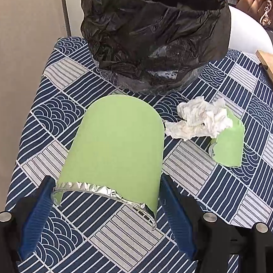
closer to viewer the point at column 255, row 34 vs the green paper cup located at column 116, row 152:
The green paper cup located at column 116, row 152.
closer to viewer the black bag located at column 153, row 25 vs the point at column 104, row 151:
The point at column 104, row 151.
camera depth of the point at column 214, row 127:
26.6 cm.
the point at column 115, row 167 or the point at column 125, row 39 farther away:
The point at column 125, row 39.
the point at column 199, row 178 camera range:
28.9 cm.
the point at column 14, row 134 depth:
57.3 cm.
